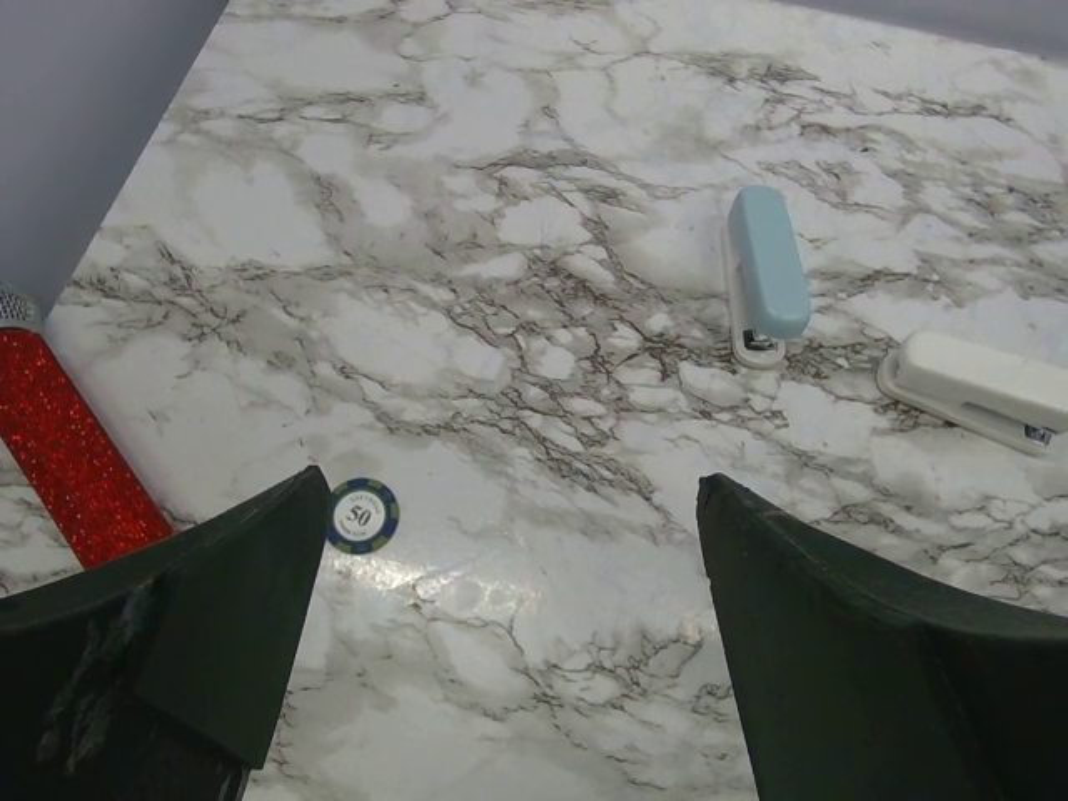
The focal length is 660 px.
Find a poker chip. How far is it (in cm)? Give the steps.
Pixel: (364, 513)
Edges: (359, 553), (369, 480)
Size in the image = √((369 - 359)² + (553 - 480)²) = 74 px
Real size ≈ 3.8 cm
Distance = focal length · real size / size in the image = 660 · 3.8 / 74 = 33.9 cm
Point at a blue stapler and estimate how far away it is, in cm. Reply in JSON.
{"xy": [770, 299], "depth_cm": 34.5}
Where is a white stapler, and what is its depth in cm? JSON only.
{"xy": [1007, 396], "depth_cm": 33.7}
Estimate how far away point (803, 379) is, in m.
0.382
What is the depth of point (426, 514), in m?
0.342
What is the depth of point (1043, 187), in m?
0.447
